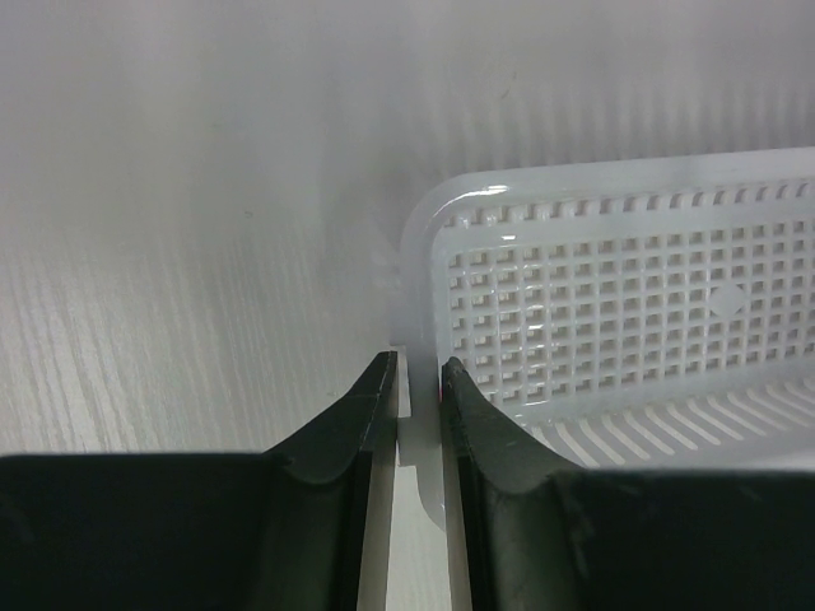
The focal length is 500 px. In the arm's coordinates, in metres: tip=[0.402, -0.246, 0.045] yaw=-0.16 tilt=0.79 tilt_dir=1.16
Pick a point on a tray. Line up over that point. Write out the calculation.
Tray: pixel (611, 293)
Spot straight below the gripper: (409, 362)
Offset right in the image ≈ 0.079 m
Offset up in the image ≈ 0.019 m
Image right, in the arm's axes = (cos(yaw), sin(yaw)) = (cos(-0.16), sin(-0.16)) = (0.987, -0.159)
Image up, in the arm's axes = (-sin(yaw), cos(yaw)) = (0.159, 0.987)
Move = offset right × image right + offset up × image up = 0.079 × (0.987, -0.159) + 0.019 × (0.159, 0.987) = (0.081, 0.006) m
Target = tip + move = (0.402, -0.246) + (0.081, 0.006) = (0.483, -0.240) m
Distance to move = √(0.081² + 0.006²) = 0.081 m
Lined up already (within 0.02 m)? 0.081 ≥ 0.02, so no
